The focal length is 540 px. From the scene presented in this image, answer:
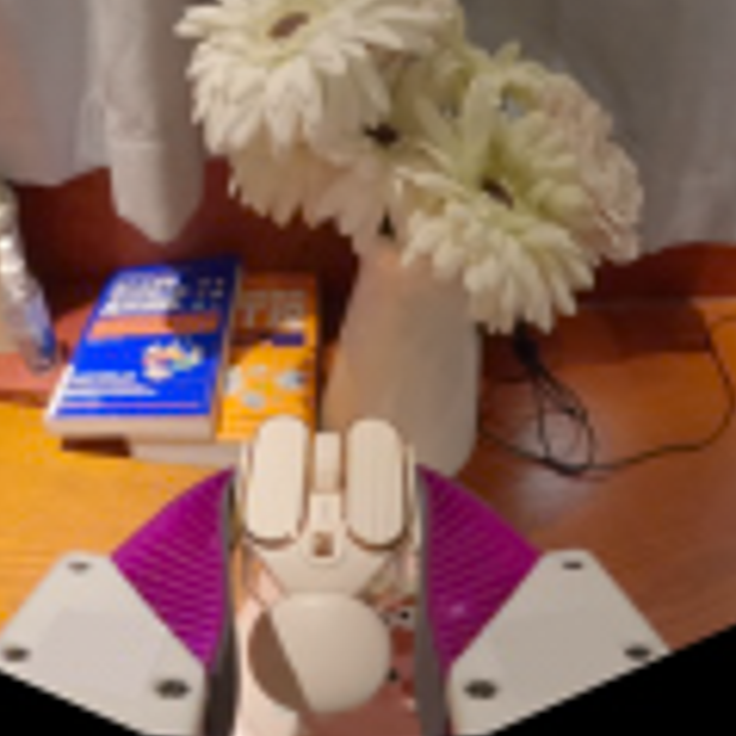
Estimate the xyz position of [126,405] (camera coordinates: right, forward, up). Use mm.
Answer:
(-183, 387, -34)

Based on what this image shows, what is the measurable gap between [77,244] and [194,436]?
27.2cm

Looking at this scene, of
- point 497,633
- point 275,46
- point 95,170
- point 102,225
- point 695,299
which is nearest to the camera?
point 497,633

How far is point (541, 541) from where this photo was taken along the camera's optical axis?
388mm

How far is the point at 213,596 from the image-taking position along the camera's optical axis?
0.311ft

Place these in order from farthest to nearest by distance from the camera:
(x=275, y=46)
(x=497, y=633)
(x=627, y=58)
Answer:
(x=627, y=58), (x=275, y=46), (x=497, y=633)

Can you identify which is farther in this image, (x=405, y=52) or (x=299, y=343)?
(x=299, y=343)

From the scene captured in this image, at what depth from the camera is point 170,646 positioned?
3.09 inches

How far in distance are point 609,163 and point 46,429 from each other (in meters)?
0.475

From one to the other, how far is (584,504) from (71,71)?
560 mm

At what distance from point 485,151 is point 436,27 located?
0.060 m

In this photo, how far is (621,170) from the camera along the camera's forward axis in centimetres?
22.9

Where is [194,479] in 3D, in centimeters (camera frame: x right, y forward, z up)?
(-13.4, 41.2, -9.3)

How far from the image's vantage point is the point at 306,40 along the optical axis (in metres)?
0.176

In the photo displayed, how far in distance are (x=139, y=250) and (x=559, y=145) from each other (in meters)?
0.441

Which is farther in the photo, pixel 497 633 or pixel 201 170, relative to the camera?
pixel 201 170

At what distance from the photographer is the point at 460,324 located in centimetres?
33.8

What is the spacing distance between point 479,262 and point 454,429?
21.0cm

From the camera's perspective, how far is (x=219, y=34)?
19.4cm

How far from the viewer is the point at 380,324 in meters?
0.337

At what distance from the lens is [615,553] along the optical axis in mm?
376

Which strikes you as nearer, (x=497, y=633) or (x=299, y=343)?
(x=497, y=633)

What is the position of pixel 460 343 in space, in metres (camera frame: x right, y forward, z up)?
(0.060, 0.348, 0.015)
